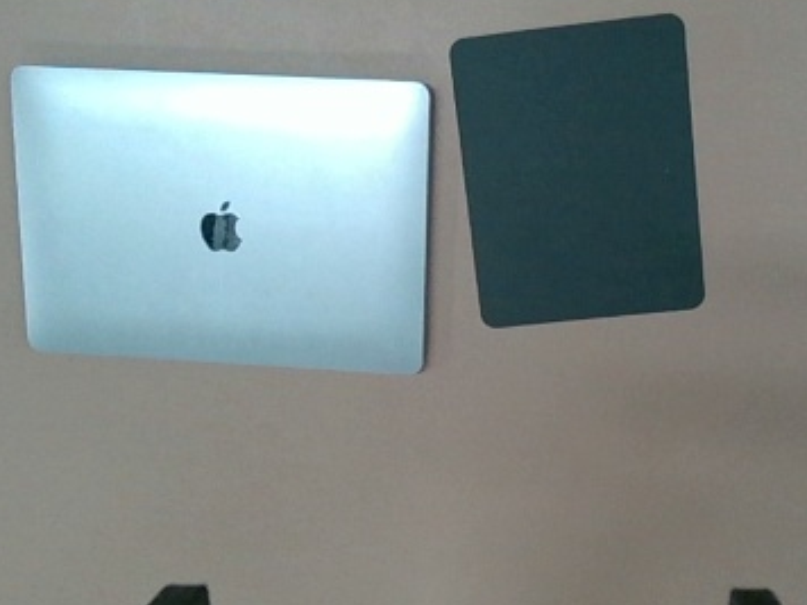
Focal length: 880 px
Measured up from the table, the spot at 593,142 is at 0.0 centimeters.
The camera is 63.3 centimeters above the table.
